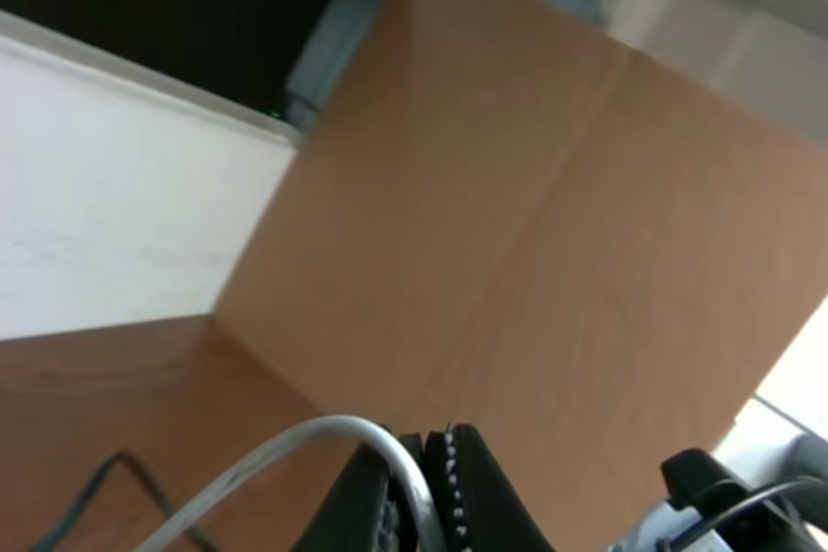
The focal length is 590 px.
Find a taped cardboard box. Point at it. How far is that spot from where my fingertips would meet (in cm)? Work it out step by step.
Where the fingertips would meet: at (418, 456), depth ≈ 9.5 cm
Taped cardboard box: at (554, 247), depth ≈ 91.1 cm
Ahead = object depth − fingertip depth = 91.1 − 9.5 = 81.6 cm
Right of the fingertips ≈ 20.2 cm
Down from the fingertips ≈ -3.4 cm
Total distance = √(ahead² + right² + down²) = √(81.6² + 20.2² + (-3.4)²) = 84.1 cm
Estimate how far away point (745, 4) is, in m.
3.156
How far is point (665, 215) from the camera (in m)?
0.861
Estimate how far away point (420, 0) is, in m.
0.971
